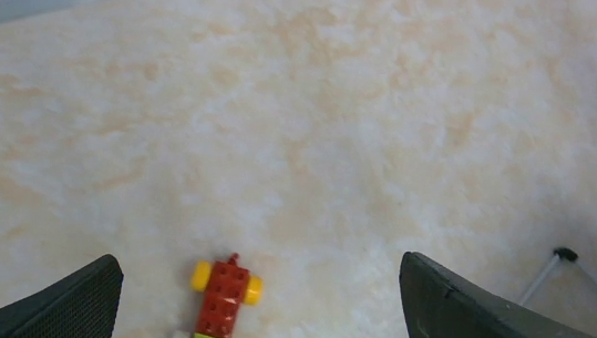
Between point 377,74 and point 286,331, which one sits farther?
point 377,74

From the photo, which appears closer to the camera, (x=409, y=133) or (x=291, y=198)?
(x=291, y=198)

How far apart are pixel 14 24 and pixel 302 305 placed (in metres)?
0.390

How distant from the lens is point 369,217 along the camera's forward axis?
496 mm

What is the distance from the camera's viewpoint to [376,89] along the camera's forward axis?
0.540m

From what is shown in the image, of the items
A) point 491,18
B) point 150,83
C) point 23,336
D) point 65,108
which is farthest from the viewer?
point 491,18

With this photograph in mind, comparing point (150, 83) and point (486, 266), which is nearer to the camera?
point (150, 83)

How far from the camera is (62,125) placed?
43.8 centimetres

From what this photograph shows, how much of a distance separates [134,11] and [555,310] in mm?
544

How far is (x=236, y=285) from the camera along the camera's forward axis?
0.412 meters

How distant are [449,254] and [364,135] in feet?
0.498

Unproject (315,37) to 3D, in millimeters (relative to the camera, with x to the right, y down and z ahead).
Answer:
(17, -143, 538)

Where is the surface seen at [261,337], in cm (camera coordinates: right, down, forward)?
(-3.4, 15.6, 43.3)

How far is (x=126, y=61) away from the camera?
0.473 meters

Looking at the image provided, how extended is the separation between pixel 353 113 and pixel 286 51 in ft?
0.323

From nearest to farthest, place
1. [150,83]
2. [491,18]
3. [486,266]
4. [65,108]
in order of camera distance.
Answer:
[65,108]
[150,83]
[486,266]
[491,18]

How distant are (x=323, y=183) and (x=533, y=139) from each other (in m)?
0.264

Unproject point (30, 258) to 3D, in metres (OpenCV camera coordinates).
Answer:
(-0.237, 0.079, 0.399)

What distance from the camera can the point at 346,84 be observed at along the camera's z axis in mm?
532

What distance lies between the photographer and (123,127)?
454 millimetres

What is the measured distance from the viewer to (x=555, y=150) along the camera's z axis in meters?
0.581

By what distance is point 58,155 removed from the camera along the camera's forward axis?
0.430 meters

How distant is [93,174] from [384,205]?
0.291 m
